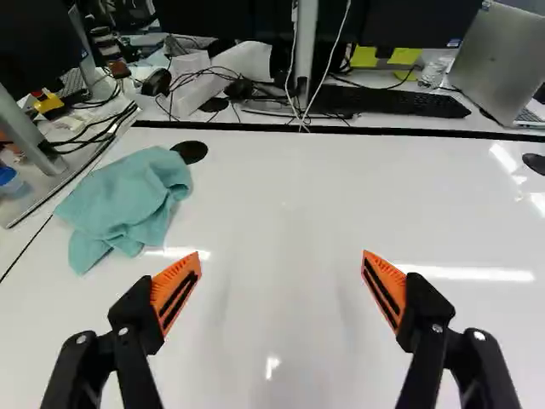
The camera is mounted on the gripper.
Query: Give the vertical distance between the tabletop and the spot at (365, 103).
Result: 2.5 cm
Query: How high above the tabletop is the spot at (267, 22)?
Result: 17.8 cm
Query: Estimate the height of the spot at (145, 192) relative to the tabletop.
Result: 4.0 cm
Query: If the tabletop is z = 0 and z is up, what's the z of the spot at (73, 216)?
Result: 2.4 cm
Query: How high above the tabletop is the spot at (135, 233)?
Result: 2.2 cm
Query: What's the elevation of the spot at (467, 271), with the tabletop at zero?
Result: 0.0 cm
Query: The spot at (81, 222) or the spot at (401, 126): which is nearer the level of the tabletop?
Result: the spot at (401, 126)
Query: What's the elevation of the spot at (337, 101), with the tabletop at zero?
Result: 2.6 cm
